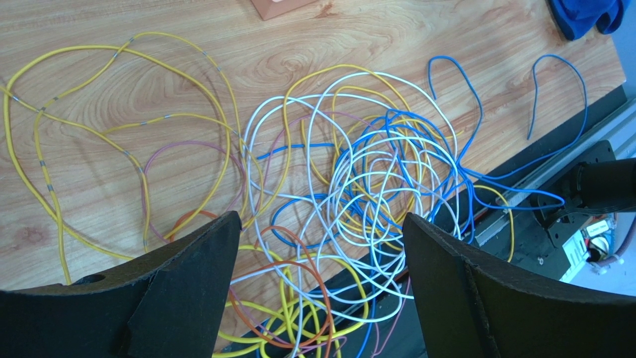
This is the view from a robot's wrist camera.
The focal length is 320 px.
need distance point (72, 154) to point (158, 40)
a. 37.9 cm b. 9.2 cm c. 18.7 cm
b

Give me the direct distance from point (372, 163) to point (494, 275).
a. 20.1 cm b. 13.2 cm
a

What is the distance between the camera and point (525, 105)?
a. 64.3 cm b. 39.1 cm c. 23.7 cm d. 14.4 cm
b

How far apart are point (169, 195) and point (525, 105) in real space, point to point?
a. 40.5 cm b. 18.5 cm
a

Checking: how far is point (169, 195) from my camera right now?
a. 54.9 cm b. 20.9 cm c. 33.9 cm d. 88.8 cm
b

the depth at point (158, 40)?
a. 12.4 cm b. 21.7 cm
b

